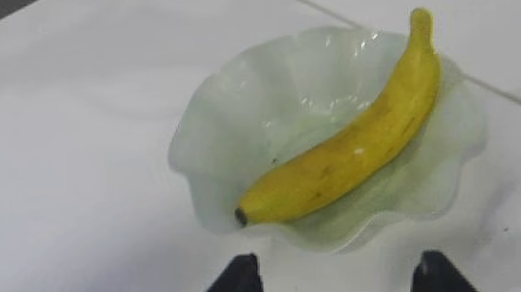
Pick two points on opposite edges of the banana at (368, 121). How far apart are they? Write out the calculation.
Actual size: about 17.2 cm
Endpoints: (276, 221), (435, 50)
Size in pixels = sqrt((435 - 276)^2 + (221 - 50)^2) = 233 px
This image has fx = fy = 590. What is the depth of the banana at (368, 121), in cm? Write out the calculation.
Depth = focal length * actual size / size in pixels = 590 * 17.2 / 233 = 43.6 cm
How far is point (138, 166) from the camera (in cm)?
49.1
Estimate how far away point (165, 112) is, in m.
0.53
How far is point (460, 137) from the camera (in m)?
0.42
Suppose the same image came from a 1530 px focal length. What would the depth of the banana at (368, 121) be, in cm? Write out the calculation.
Depth = focal length * actual size / size in pixels = 1530 * 17.2 / 233 = 112.9 cm
